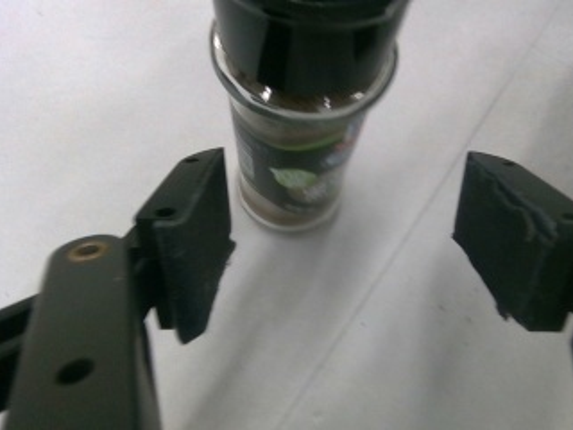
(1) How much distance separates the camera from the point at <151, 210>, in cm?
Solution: 7.5
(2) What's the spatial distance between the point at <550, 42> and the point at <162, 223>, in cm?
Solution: 22.7
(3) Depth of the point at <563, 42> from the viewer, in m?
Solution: 0.197
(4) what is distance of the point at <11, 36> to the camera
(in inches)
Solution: 7.1
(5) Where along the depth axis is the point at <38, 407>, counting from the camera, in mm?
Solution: 48
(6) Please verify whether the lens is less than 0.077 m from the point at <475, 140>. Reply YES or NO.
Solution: NO.
